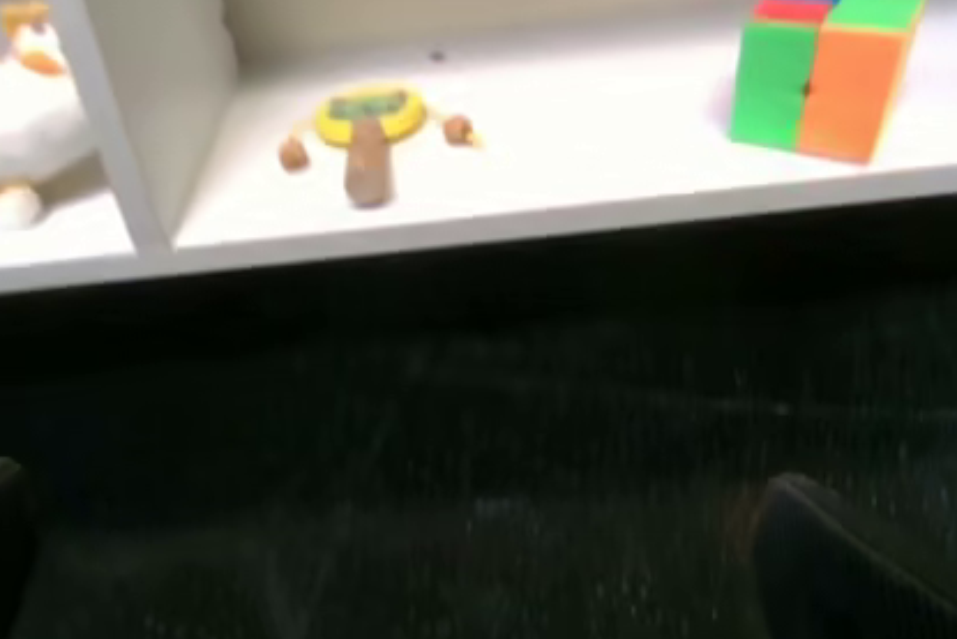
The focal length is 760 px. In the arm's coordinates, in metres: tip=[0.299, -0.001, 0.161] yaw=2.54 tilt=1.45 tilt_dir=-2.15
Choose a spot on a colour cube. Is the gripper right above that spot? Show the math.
Colour cube: pixel (831, 28)
Spot straight below the gripper: below the image
Offset right in the image ≈ 0.142 m
Offset up in the image ≈ 0.191 m
Image right, in the arm's axes = (cos(yaw), sin(yaw)) = (cos(2.54), sin(2.54)) = (-0.824, 0.566)
Image up, in the arm's axes = (-sin(yaw), cos(yaw)) = (-0.566, -0.824)
Move = offset right × image right + offset up × image up = 0.142 × (-0.824, 0.566) + 0.191 × (-0.566, -0.824) = (-0.225, -0.077) m
Target = tip + move = (0.299, -0.001) + (-0.225, -0.077) = (0.074, -0.078) m
Distance to move = √((-0.225)² + (-0.077)²) = 0.238 m
Lined up (within 0.02 m)? 0.238 ≥ 0.02, so no
